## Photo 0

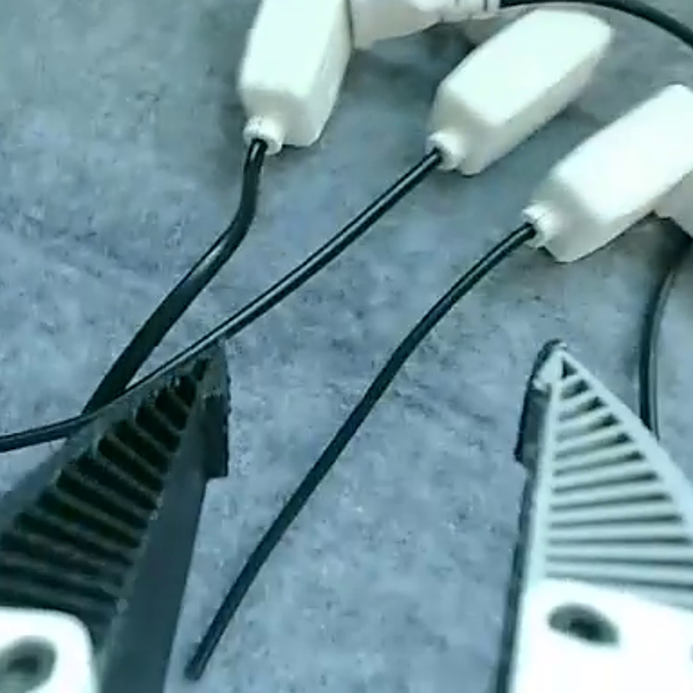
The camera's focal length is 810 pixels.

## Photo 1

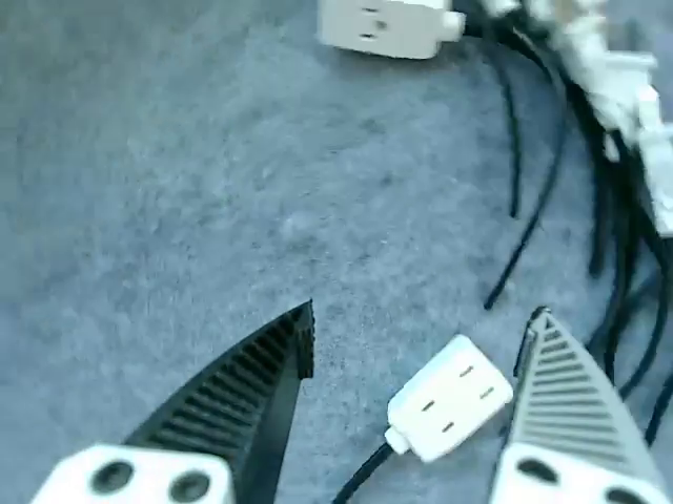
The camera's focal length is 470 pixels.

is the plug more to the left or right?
Right.

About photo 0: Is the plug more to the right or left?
Right.

